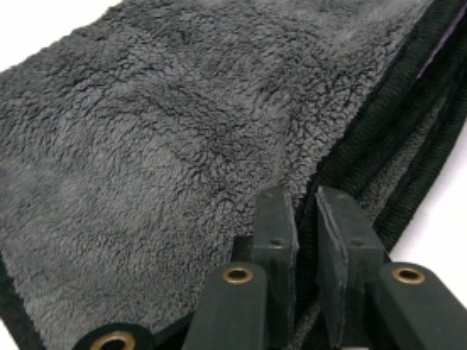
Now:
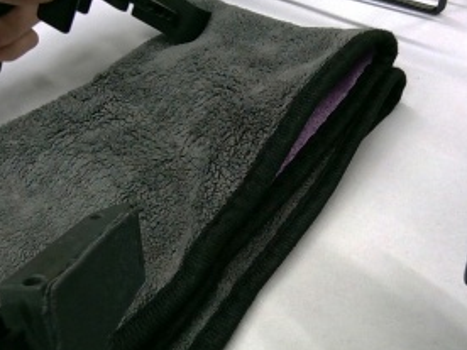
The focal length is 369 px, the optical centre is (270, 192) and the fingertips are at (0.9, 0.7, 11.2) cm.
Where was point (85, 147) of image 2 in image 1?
[122, 106]
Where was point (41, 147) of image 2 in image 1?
[59, 108]
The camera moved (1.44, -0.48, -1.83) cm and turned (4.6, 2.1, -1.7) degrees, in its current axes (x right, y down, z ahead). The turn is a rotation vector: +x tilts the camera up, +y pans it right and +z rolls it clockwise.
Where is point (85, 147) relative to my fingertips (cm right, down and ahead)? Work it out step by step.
Match in image 1: (122, 106)
Lens distortion: too large to triangulate
Depth ≈ 17.4 cm
Right of the camera = (x − centre x) × depth ÷ focal length = (85 − 270) × 17.4 ÷ 369 = -8.7 cm
Down from the camera = (y − centre y) × depth ÷ focal length = (147 − 192) × 17.4 ÷ 369 = -2.1 cm
From the fingertips = (right, down, depth) − fingertips = (-8.7, -2.1, 17.4) − (0.9, 0.7, 11.2) = (-9.6, -2.8, 6.2) cm
Would the fingertips close on that exact spot? no
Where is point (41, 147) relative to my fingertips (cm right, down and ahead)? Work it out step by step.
Match in image 1: (59, 108)
Lens distortion: small, but the parallax is too slight for a reliable depth
Depth ≈ 18.1 cm
Right of the camera = (x − centre x) × depth ÷ focal length = (41 − 270) × 18.1 ÷ 369 = -11.2 cm
Down from the camera = (y − centre y) × depth ÷ focal length = (147 − 192) × 18.1 ÷ 369 = -2.2 cm
From the fingertips = (right, down, depth) − fingertips = (-11.2, -2.2, 18.1) − (0.9, 0.7, 11.2) = (-12.1, -2.9, 6.9) cm
Would the fingertips close on that exact spot? no
